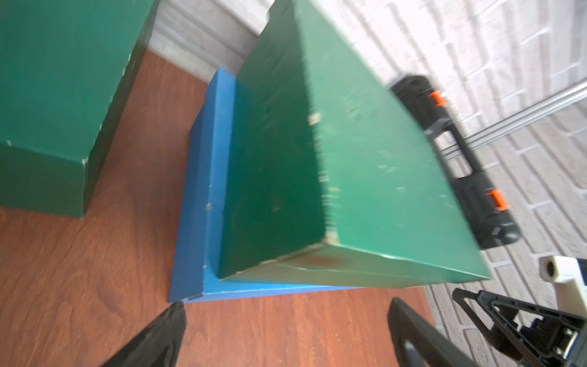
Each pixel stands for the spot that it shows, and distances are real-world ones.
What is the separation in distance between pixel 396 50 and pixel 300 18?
374 millimetres

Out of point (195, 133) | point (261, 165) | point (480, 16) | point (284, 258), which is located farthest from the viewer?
point (480, 16)

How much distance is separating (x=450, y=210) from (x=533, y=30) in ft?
1.518

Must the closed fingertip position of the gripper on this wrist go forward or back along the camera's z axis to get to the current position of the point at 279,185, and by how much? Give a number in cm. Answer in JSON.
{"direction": "forward", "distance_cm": 2.9}

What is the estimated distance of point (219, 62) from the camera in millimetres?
409

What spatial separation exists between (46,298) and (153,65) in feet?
1.042

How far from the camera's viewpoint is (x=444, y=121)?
42.3 cm

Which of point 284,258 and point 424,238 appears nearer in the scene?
point 284,258

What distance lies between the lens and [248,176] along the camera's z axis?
16.4cm

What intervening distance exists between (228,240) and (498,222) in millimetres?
465

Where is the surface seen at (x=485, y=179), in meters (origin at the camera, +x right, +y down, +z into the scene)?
(0.367, -0.014, 0.384)

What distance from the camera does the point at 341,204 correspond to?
98mm

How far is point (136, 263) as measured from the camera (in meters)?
0.228

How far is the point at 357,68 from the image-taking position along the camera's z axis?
221mm

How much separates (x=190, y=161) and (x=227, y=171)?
0.360ft

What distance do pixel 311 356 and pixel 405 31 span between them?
1.868 feet

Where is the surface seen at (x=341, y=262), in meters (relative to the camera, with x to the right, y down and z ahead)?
(0.030, 0.040, 0.117)

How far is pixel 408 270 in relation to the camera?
163mm

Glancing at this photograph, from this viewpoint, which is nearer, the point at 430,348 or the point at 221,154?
the point at 430,348

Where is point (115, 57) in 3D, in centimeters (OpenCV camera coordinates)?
(-15.2, -10.7, 17.9)

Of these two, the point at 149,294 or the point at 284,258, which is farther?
the point at 149,294

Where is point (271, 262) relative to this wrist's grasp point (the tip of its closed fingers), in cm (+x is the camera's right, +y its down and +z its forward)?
(-1.0, -1.2, 1.8)

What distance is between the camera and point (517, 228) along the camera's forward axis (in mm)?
362

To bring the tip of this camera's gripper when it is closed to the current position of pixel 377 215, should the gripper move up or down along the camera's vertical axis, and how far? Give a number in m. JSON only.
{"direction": "up", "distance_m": 0.035}

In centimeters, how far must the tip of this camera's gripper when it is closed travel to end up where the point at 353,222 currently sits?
4.6

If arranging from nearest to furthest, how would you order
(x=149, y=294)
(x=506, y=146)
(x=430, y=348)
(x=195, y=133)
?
(x=430, y=348) → (x=149, y=294) → (x=195, y=133) → (x=506, y=146)

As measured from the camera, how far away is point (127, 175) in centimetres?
25.3
